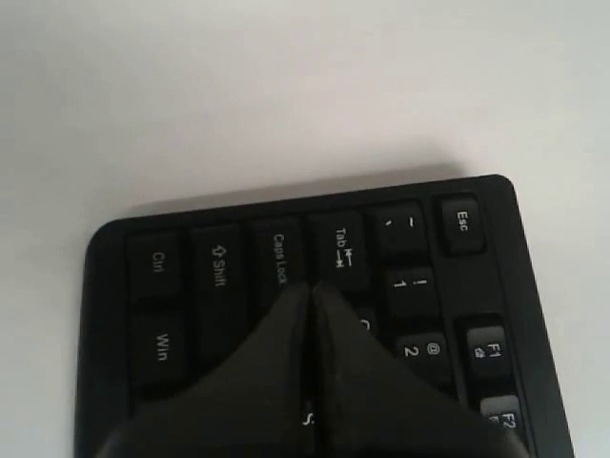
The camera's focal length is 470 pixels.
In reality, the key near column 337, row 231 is 15 millimetres wide.
